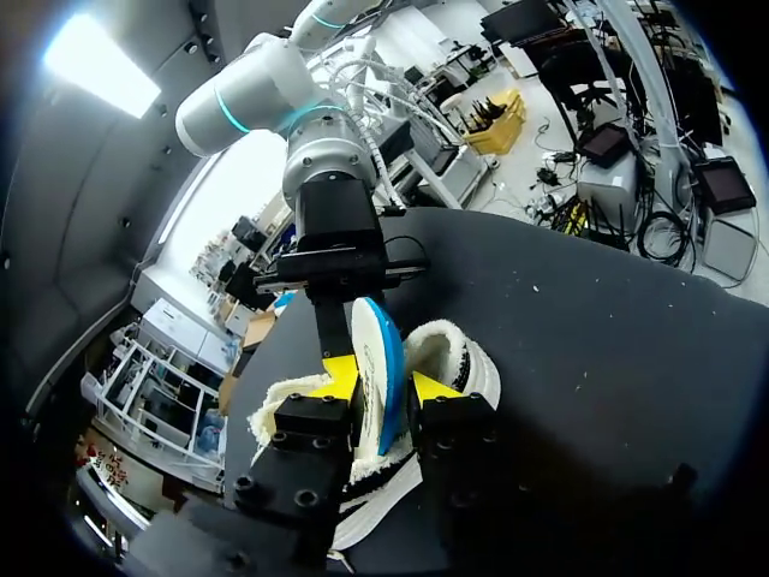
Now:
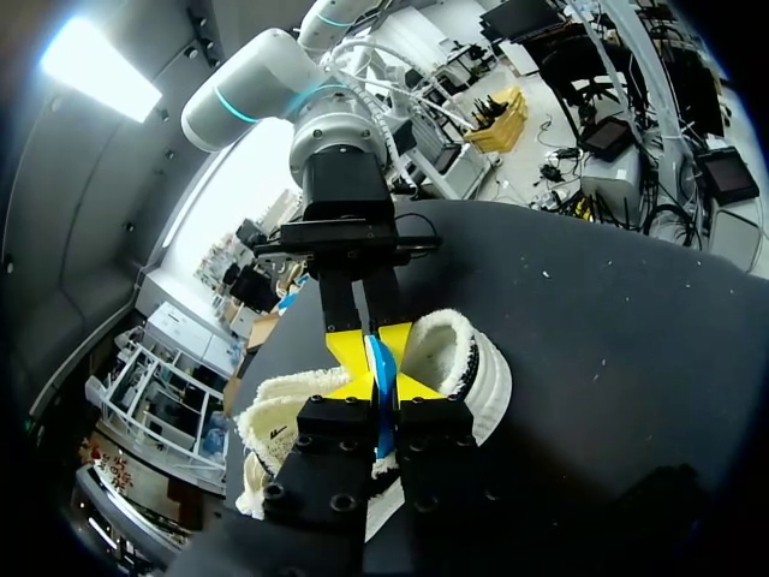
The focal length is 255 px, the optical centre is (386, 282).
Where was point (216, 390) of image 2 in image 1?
[211, 387]
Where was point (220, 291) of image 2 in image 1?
[215, 288]
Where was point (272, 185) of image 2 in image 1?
[268, 183]
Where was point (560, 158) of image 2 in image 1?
[557, 161]
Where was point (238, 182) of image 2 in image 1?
[235, 179]
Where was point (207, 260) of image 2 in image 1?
[202, 256]
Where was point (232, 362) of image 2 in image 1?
[227, 360]
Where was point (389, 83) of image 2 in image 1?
[388, 84]
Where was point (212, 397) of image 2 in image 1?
[206, 394]
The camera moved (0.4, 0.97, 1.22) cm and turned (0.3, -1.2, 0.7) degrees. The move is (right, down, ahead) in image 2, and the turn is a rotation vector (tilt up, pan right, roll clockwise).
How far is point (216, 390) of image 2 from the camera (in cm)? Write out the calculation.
Same point in image 1: (211, 387)
Lens distortion: too large to triangulate
Depth ≈ 280.3 cm
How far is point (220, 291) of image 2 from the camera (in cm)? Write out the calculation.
Same point in image 1: (215, 288)
Lens distortion: too large to triangulate
Depth ≈ 422.3 cm
